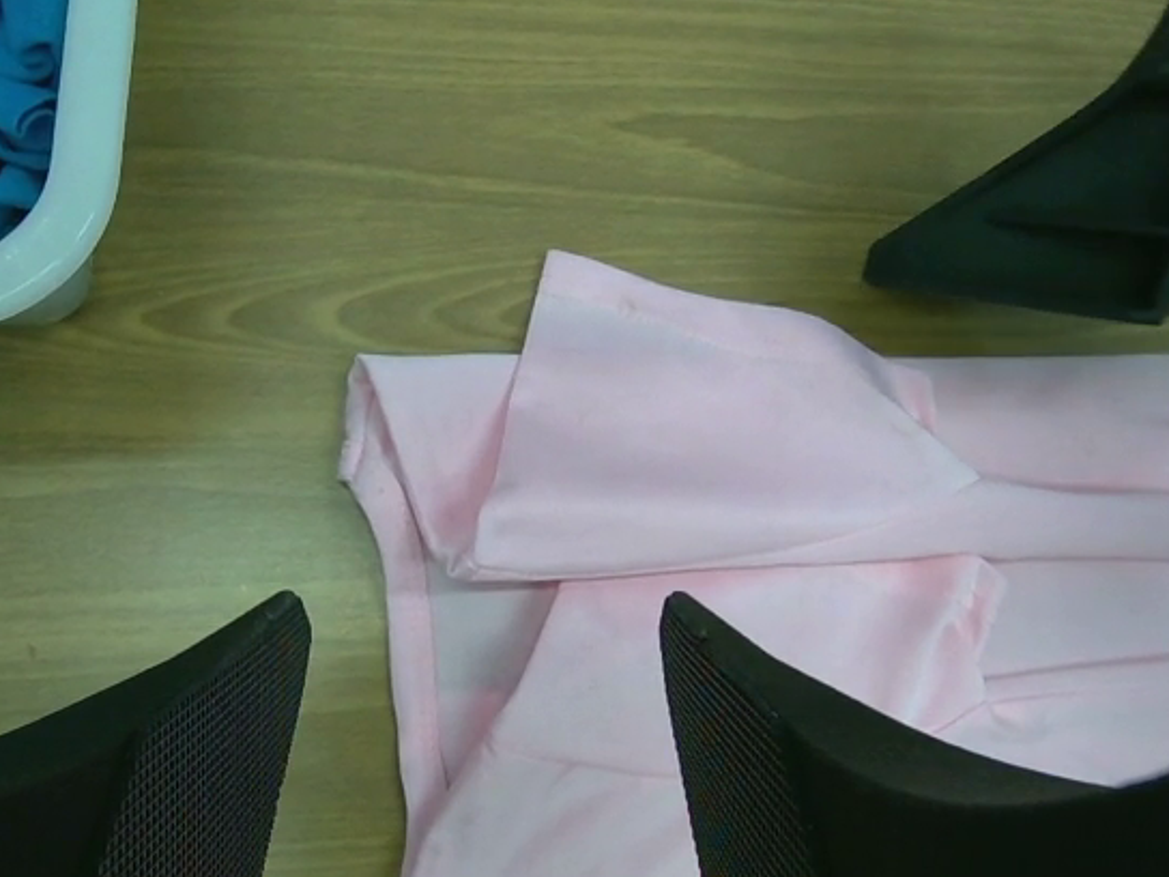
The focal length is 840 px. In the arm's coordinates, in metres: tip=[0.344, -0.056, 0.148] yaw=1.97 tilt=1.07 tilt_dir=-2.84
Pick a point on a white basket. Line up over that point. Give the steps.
White basket: pixel (29, 276)
Where the gripper would land: (428, 638)
Offset right in the image ≈ -0.090 m
Offset up in the image ≈ 0.069 m
Image right, in the arm's axes = (cos(yaw), sin(yaw)) = (cos(1.97), sin(1.97)) = (-0.389, 0.921)
Image up, in the arm's axes = (-sin(yaw), cos(yaw)) = (-0.921, -0.389)
Move = offset right * image right + offset up * image up = -0.090 * (-0.389, 0.921) + 0.069 * (-0.921, -0.389) = (-0.029, -0.110) m
New position = tip + move = (0.344, -0.056) + (-0.029, -0.110) = (0.315, -0.166) m
Length of the move = sqrt((-0.029)^2 + (-0.110)^2) = 0.114 m
Already lined up (within 0.02 m)? 0.114 >= 0.02, so no
